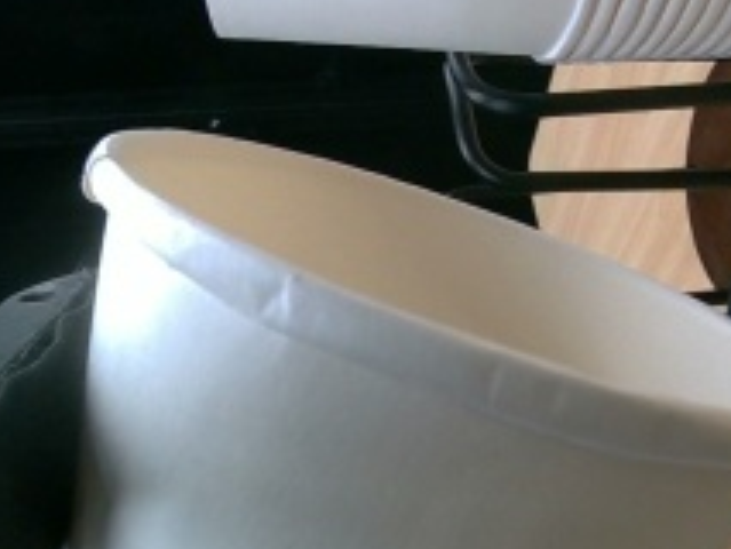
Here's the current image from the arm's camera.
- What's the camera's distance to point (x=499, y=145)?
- 1.47m
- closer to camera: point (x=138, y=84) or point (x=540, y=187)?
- point (x=540, y=187)
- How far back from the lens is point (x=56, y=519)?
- 0.08m
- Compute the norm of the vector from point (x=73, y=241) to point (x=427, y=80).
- 0.77m
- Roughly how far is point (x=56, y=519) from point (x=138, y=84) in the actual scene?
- 1.47m
